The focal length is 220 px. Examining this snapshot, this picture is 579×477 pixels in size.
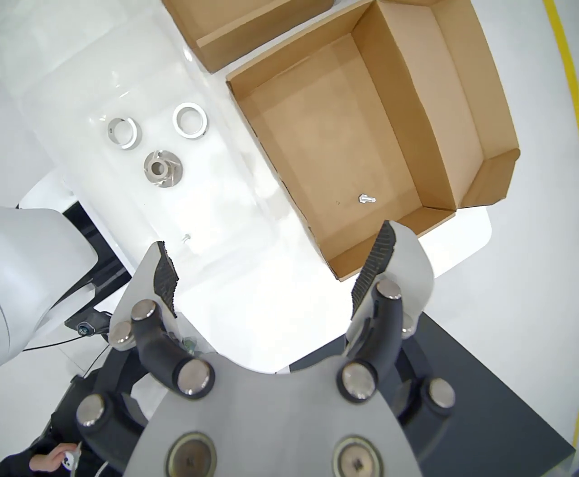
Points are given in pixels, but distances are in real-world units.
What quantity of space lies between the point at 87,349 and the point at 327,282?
152.9cm

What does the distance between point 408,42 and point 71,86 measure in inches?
17.09

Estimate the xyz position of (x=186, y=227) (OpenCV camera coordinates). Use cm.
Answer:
(-15.4, -0.6, 36.4)

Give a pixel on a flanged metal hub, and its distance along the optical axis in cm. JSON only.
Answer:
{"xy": [162, 168], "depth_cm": 32.3}

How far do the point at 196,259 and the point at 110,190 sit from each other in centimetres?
17.4

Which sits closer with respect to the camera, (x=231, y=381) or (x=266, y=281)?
(x=231, y=381)

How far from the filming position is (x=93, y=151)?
322mm

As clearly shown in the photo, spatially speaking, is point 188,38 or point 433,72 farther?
point 433,72

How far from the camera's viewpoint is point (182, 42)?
0.221m

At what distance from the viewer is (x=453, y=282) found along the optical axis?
51.62 inches

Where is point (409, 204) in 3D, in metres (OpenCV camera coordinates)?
(0.234, -0.048, 0.375)

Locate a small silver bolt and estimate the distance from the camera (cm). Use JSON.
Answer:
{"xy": [367, 198], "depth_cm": 35.7}

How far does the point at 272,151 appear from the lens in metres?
0.337

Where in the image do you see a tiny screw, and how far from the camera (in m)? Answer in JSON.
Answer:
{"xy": [185, 237], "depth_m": 0.367}

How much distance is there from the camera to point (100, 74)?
25.2cm

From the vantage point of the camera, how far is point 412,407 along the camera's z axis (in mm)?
61

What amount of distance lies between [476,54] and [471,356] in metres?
0.956

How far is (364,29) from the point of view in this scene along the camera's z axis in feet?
0.921

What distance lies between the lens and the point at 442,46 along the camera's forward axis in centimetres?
33.6

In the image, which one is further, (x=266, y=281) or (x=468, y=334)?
(x=468, y=334)
